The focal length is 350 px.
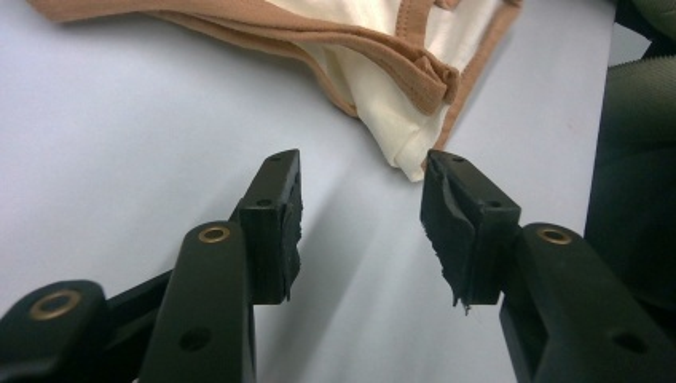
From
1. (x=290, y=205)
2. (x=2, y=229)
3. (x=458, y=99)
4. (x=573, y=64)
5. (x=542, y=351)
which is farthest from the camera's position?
(x=573, y=64)

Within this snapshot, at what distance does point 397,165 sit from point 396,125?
0.063ft

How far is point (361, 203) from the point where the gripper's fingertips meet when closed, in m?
0.03

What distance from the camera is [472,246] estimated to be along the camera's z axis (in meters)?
0.08

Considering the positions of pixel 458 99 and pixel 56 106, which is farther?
pixel 458 99

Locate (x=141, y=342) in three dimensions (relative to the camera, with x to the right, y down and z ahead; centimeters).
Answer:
(-3.5, 2.7, 6.1)

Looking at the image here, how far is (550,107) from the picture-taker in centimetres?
20.3

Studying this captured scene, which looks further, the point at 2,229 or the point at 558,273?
the point at 2,229

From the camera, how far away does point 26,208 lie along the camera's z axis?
0.360 feet

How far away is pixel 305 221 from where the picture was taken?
5.33 inches

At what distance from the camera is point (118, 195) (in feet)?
0.39

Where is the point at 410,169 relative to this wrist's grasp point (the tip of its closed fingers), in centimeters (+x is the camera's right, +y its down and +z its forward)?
(2.1, -1.1, 3.7)

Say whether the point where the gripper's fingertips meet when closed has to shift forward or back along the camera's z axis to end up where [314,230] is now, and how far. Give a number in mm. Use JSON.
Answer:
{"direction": "forward", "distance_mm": 23}

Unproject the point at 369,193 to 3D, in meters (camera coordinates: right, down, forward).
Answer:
(0.013, 0.001, 0.148)

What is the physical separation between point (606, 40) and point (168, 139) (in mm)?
300

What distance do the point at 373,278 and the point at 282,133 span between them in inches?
2.76

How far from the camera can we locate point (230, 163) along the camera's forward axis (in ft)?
0.44

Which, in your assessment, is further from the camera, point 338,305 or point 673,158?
point 673,158

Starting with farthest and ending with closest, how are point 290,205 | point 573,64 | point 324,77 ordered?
1. point 573,64
2. point 324,77
3. point 290,205

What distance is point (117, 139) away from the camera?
12.5 cm

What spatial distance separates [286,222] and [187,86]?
3.66 inches

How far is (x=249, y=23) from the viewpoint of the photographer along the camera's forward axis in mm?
132

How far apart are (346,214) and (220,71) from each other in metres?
0.08

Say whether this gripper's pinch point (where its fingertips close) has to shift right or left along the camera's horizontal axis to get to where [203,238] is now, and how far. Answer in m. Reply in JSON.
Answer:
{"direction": "left", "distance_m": 0.038}

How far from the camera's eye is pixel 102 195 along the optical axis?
0.385ft

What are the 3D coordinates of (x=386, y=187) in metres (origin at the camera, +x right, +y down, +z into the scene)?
(0.021, -0.002, 0.151)

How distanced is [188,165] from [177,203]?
0.051 ft
